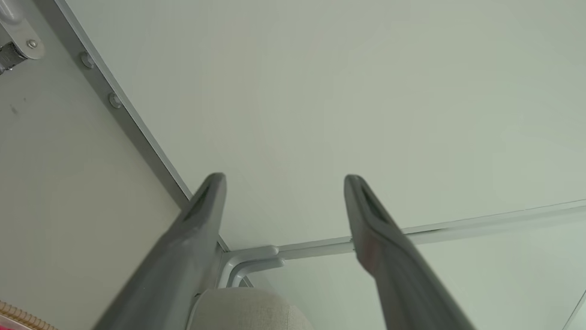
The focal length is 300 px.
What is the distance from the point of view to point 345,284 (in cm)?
104.5

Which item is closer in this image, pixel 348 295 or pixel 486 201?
pixel 486 201

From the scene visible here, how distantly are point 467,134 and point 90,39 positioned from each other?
808mm

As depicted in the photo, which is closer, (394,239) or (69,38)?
(394,239)

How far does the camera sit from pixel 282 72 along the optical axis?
58.0 cm

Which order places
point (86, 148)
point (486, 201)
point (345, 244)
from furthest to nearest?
point (345, 244) > point (486, 201) > point (86, 148)

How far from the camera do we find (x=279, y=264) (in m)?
0.968

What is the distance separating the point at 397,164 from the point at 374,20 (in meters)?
0.339

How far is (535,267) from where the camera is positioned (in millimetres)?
922

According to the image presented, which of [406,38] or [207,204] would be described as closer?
[207,204]

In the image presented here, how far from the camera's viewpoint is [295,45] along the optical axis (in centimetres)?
54.8

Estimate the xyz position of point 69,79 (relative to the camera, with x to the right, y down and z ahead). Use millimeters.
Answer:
(-465, -179, 571)

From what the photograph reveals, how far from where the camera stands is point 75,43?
0.602m

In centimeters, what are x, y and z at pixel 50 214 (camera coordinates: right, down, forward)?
(-43.0, 8.8, 48.2)

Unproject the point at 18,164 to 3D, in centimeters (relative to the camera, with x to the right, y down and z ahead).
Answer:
(-45.5, -0.1, 44.4)

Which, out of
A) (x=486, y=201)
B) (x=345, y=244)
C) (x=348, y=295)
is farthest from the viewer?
(x=348, y=295)

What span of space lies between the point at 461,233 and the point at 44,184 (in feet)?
3.278

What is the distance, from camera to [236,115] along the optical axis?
2.101 ft

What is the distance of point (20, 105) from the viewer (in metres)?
0.465

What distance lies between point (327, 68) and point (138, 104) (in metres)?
0.416

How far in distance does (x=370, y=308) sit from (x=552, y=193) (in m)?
0.715

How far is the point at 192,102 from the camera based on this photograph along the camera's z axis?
0.623 meters

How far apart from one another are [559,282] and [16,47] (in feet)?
5.046
